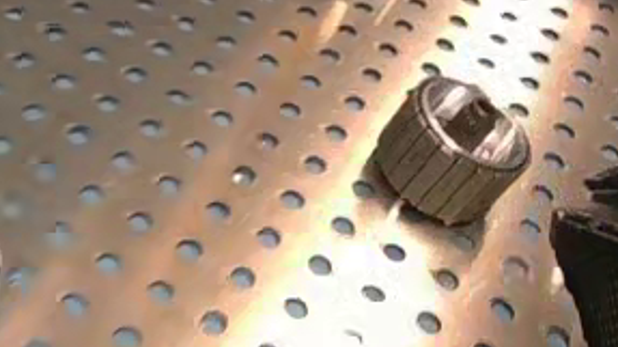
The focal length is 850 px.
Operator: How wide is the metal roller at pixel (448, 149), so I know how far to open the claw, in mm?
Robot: Around 35 mm, I'd say.
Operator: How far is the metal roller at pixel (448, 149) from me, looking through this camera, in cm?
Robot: It's roughly 22 cm from the lens.
